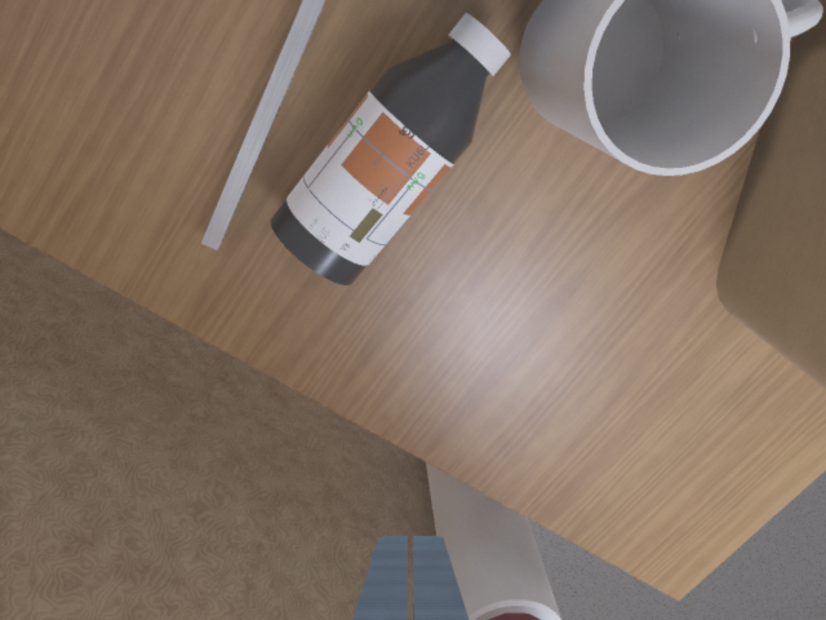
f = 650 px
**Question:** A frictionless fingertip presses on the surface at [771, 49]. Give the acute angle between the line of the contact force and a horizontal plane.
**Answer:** 0 deg.

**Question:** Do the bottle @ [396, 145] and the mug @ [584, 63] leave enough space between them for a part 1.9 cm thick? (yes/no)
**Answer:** No.

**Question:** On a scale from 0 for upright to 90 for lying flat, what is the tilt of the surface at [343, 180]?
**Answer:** 61 deg.

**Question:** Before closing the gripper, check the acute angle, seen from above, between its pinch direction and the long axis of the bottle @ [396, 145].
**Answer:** 50 deg.

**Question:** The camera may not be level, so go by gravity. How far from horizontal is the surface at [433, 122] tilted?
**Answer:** 3 deg.

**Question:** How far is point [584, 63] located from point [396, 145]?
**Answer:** 9.8 cm.

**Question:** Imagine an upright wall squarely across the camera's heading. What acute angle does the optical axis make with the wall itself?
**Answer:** 24 deg.

